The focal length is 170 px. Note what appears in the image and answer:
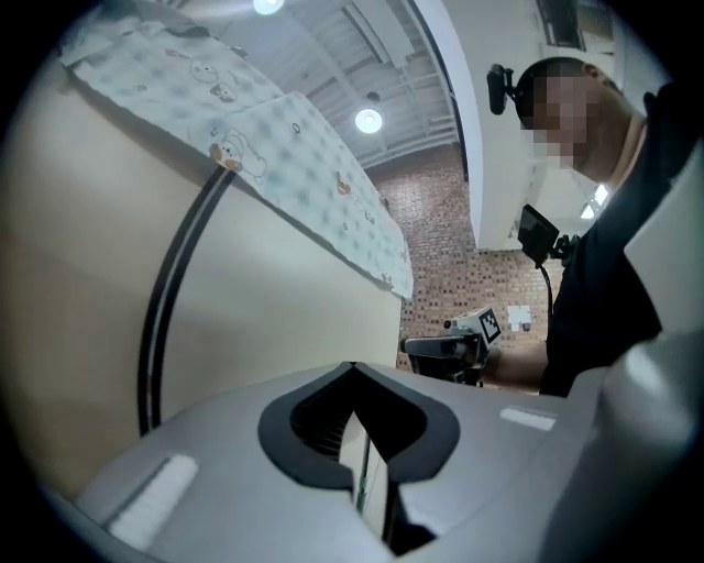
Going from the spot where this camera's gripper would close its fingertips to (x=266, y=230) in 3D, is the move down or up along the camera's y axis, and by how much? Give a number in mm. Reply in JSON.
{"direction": "up", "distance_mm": 147}

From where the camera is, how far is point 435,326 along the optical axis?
2.066m

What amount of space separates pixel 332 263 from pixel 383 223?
0.406m

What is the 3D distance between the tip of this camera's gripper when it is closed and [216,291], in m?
0.235

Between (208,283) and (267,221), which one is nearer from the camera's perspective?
(208,283)

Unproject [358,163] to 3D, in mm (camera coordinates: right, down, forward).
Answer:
(21, -466, 576)

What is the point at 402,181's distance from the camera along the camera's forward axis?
3.257 m

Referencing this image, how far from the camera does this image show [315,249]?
0.382 m

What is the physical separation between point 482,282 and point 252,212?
2.531 metres

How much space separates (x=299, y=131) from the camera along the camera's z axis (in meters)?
0.321

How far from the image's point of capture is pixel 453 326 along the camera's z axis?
0.971 ft

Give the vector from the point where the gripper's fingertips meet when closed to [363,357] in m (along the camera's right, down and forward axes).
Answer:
(0.029, 0.211, 0.420)

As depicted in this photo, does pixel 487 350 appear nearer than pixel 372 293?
Yes

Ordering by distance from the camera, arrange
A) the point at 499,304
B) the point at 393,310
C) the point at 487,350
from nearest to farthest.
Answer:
the point at 487,350
the point at 393,310
the point at 499,304

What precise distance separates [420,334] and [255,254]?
231.9cm

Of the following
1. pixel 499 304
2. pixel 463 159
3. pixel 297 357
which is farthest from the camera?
pixel 463 159

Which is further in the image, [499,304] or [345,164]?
[499,304]

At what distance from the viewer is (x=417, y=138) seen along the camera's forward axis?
3.174 metres

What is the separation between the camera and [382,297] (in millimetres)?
679

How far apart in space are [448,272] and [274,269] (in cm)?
244.5

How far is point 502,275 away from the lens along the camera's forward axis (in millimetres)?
1764

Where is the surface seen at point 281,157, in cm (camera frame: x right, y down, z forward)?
(-14.9, -25.5, 28.1)

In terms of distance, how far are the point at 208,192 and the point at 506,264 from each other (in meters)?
2.799

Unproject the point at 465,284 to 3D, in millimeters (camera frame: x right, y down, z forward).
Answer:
(1550, 55, 2010)

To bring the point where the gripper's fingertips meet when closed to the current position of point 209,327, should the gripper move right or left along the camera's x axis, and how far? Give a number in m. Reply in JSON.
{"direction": "left", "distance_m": 0.217}

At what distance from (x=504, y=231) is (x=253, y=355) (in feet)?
8.249

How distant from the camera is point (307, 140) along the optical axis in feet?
1.136
